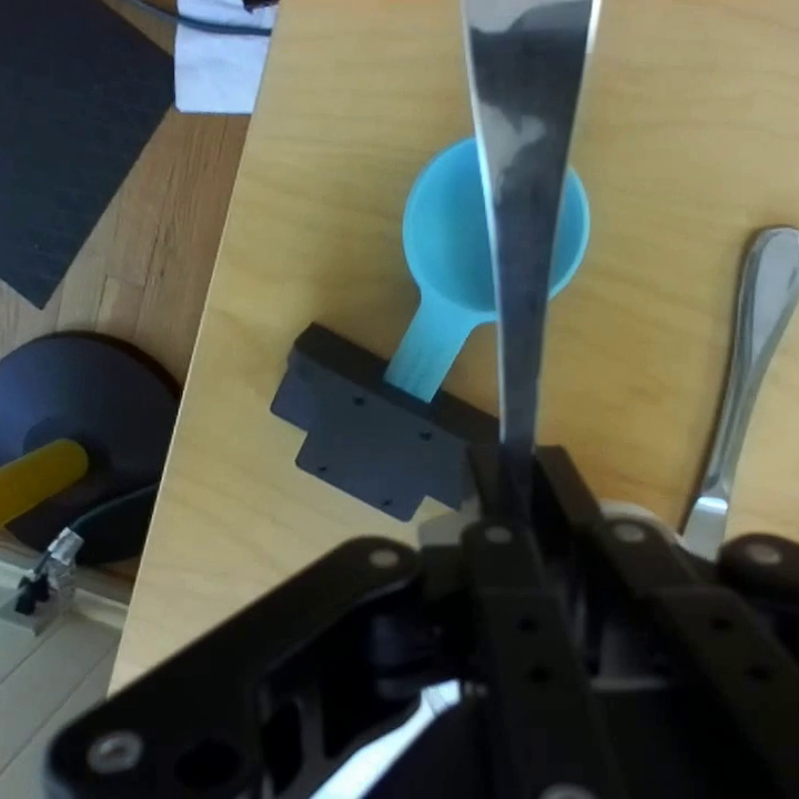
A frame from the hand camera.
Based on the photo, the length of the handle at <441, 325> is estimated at 40 mm.
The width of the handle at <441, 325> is 22 mm.
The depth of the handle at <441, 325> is 328 mm.
